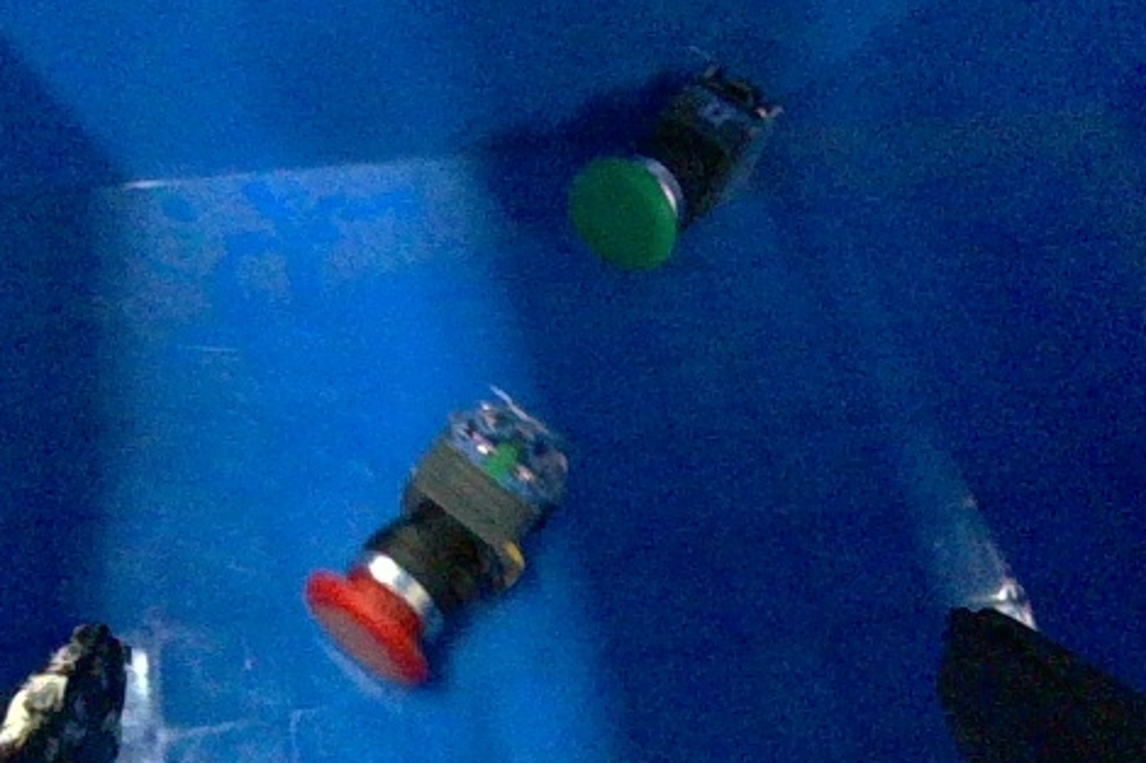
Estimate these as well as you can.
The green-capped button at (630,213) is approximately 3.3 cm in width.
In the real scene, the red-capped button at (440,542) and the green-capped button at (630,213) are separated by 11.8 cm, point to point.
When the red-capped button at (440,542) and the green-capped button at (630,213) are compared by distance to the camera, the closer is the red-capped button.
